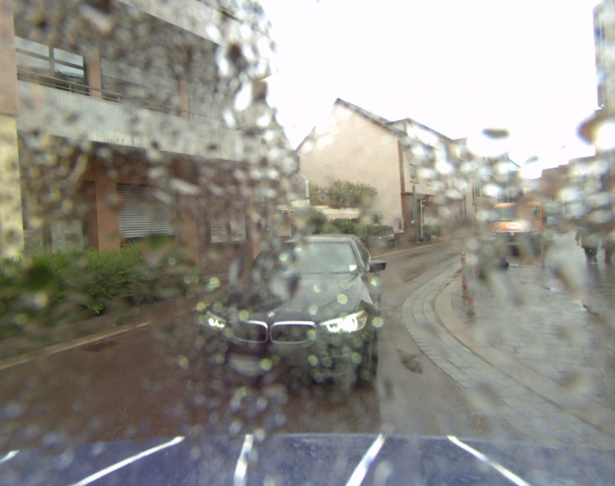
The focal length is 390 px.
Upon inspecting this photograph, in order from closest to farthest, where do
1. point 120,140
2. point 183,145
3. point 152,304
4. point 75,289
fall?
point 75,289 < point 152,304 < point 120,140 < point 183,145

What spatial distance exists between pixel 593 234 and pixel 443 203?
72.7 feet

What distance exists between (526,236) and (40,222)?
17.6 m

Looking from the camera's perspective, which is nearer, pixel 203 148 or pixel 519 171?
pixel 203 148

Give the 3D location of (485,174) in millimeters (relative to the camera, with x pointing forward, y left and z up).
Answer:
(48260, -19604, 7889)

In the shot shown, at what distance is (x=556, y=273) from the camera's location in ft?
39.6

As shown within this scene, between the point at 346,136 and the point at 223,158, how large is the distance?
20.3 meters

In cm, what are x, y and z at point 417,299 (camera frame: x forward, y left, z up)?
(845, -215, -115)

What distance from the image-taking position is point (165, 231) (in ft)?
38.6

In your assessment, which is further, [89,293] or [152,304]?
[152,304]

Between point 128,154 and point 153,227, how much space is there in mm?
2699

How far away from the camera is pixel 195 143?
10.8 meters

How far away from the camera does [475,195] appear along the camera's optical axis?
44.8 m

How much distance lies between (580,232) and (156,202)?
13229mm

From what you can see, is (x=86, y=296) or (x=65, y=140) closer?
(x=86, y=296)

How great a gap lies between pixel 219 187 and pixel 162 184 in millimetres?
2470

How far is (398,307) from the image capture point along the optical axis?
7.78 metres

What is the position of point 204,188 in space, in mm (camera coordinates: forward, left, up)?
(12926, 3548, 1849)

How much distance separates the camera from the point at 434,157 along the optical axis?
1311 inches

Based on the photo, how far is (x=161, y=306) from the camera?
793 centimetres

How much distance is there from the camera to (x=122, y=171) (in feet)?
34.0

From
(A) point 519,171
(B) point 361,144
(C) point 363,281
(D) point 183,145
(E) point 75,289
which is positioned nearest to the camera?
(C) point 363,281

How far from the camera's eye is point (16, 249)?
5961 mm
